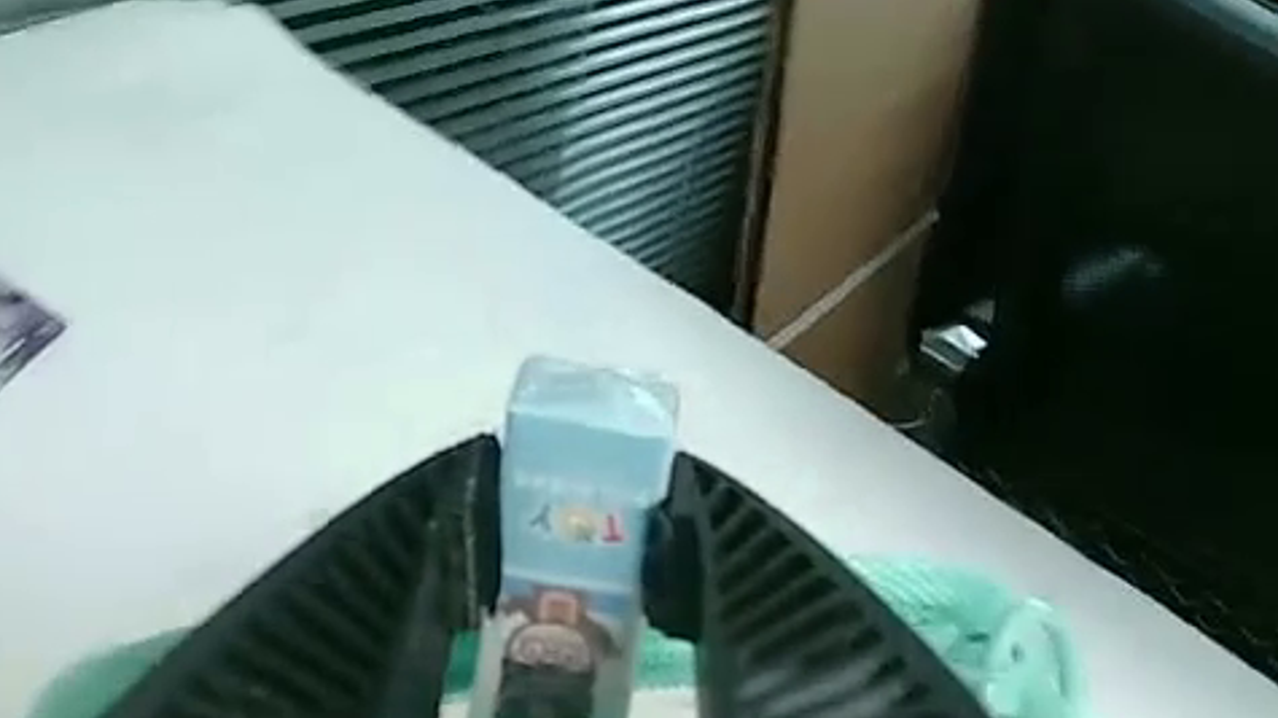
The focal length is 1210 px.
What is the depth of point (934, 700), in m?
0.094
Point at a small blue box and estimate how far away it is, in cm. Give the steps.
Pixel: (587, 418)
Edges: (498, 593), (642, 614)
Apparent span = sqrt((642 - 498)**2 + (614 - 593)**2) = 146 px
True span ~ 1.6 cm
Depth = focal length * true span / apparent span = 1210 * 1.6 / 146 = 13.3 cm
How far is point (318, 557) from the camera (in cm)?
11.2
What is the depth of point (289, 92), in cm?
63.8
